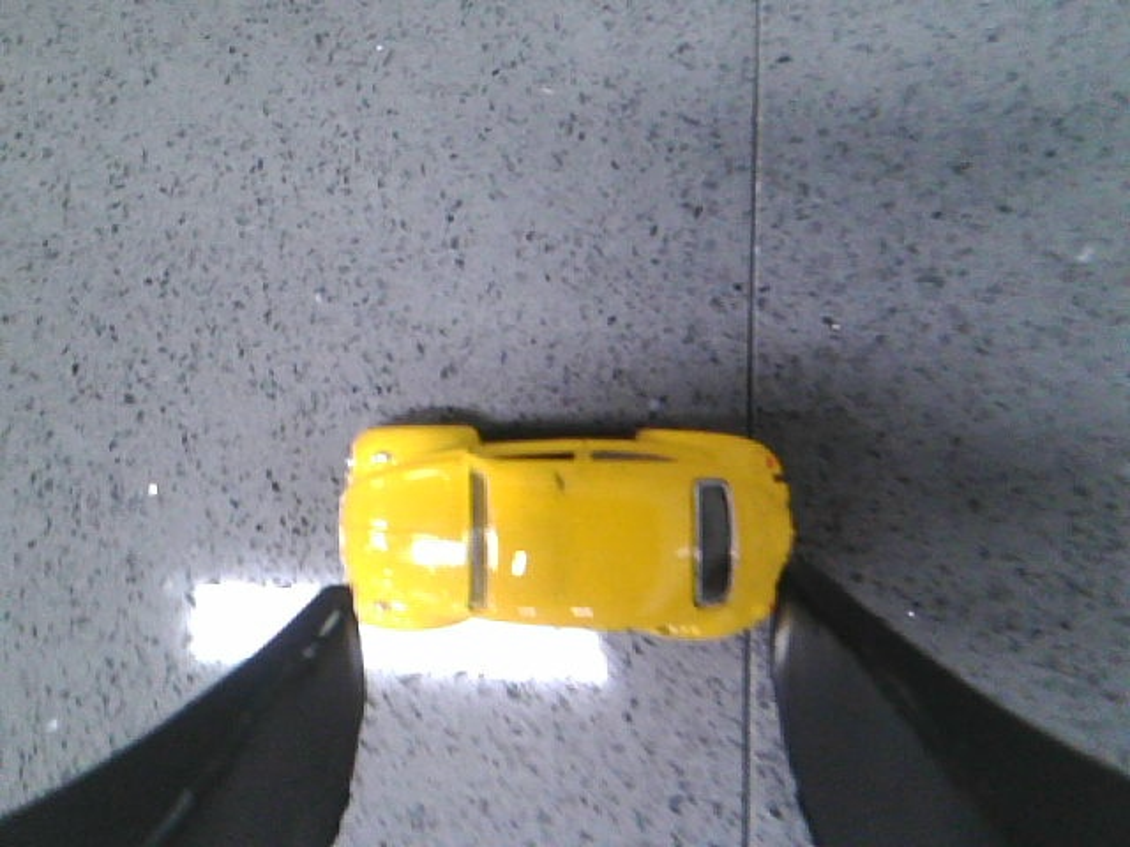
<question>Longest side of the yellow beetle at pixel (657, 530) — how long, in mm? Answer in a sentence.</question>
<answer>Judging from the image, the yellow beetle at pixel (657, 530) is about 101mm long.</answer>
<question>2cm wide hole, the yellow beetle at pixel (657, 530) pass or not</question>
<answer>No.</answer>
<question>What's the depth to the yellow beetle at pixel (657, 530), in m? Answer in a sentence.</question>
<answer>From the viewpoint of this photo, the yellow beetle at pixel (657, 530) is 0.179m away.</answer>
